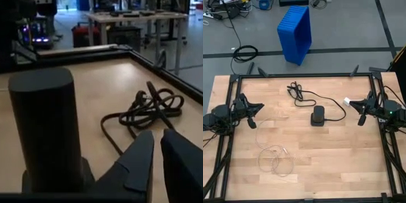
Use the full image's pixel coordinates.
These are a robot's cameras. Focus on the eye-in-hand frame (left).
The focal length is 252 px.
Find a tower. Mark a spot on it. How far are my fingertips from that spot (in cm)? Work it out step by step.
Where the fingertips would meet: pixel (156, 140), depth ~ 10.9 cm
Tower: pixel (50, 131), depth ~ 23.2 cm
Ahead = object depth - fingertip depth = 23.2 - 10.9 = 12.3 cm
Right of the fingertips ~ -8.5 cm
Down from the fingertips ~ 1.3 cm
Distance = sqrt(ahead**2 + right**2 + down**2) = sqrt(12.3**2 + (-8.5)**2 + 1.3**2) = 15.0 cm
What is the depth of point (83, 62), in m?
0.761
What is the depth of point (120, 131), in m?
0.424
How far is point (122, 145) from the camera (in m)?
0.390
